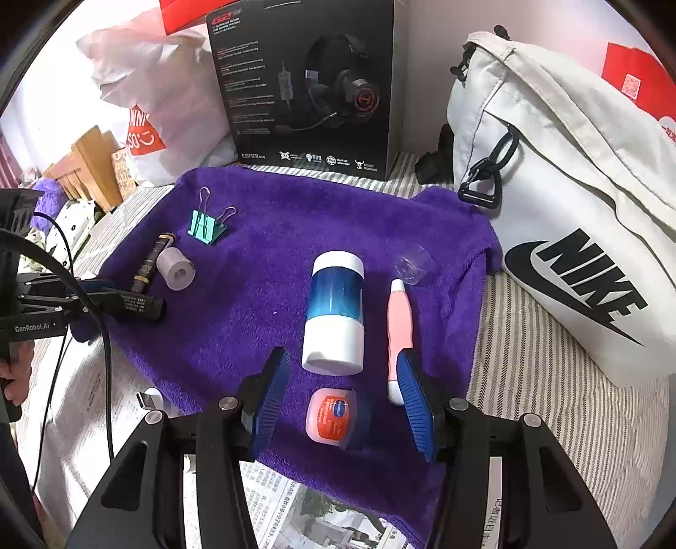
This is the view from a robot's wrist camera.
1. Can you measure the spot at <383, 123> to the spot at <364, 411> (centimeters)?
24.9
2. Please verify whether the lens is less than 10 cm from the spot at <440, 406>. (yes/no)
yes
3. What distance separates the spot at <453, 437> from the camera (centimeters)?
6.5
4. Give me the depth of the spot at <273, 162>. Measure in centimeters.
30.5
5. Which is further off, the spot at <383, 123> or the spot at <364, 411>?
spot at <383, 123>
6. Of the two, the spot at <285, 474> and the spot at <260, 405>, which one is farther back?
spot at <285, 474>
